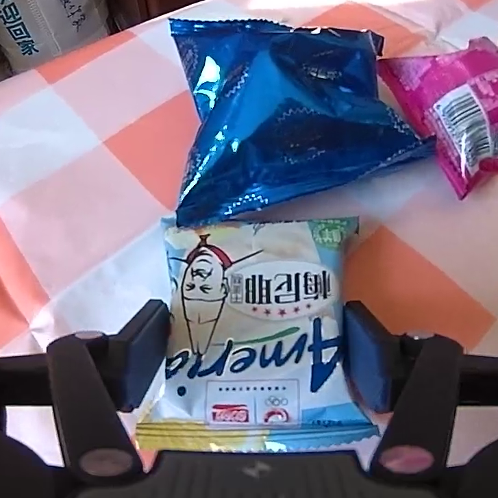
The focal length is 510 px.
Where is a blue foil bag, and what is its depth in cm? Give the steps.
Position in the image: (290, 136)
Edge pixels: (298, 28), (303, 196)
Size in the image = √((303 − 298)² + (196 − 28)²) = 168 px
True size ≈ 6.0 cm
Depth = focal length × true size ÷ size in the image = 510 × 6.0 ÷ 168 = 18.2 cm
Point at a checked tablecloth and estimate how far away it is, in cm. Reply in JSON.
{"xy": [3, 212], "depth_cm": 19.7}
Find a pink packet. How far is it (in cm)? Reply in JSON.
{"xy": [475, 112], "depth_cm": 18.2}
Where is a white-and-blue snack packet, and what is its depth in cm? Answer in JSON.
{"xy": [259, 314], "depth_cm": 14.4}
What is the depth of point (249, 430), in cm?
12.9
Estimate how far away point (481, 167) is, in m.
0.191
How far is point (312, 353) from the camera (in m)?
0.138
